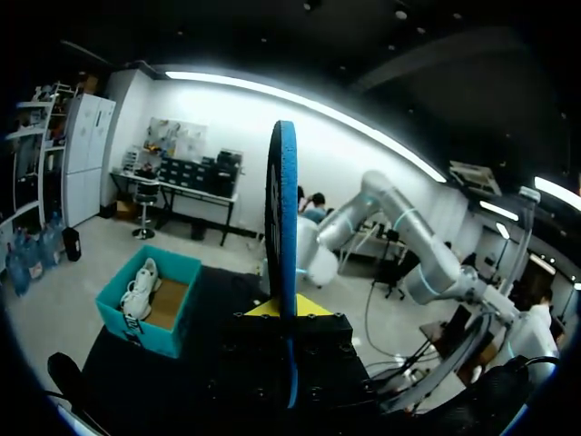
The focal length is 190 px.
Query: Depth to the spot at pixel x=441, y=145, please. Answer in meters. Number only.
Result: 3.04
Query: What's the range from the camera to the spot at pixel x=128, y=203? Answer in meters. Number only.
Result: 2.36
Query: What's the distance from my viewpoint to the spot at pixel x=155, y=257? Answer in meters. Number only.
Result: 0.69
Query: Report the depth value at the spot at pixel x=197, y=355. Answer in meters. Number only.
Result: 0.46
